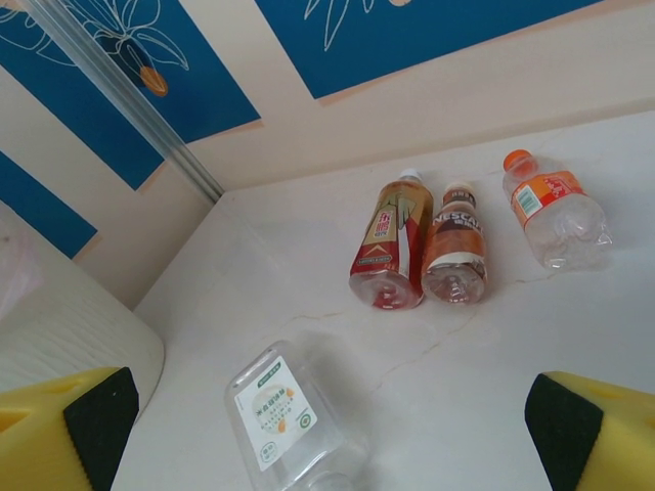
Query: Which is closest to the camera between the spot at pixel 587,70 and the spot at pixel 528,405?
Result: spot at pixel 528,405
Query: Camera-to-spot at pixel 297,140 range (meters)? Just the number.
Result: 0.696
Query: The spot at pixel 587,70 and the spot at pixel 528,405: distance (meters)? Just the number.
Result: 0.458
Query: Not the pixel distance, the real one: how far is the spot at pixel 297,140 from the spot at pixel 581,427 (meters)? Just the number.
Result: 0.663
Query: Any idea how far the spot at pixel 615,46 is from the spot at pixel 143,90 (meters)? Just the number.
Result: 0.750
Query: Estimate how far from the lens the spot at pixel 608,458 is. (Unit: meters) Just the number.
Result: 0.069
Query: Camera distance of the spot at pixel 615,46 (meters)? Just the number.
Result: 0.396
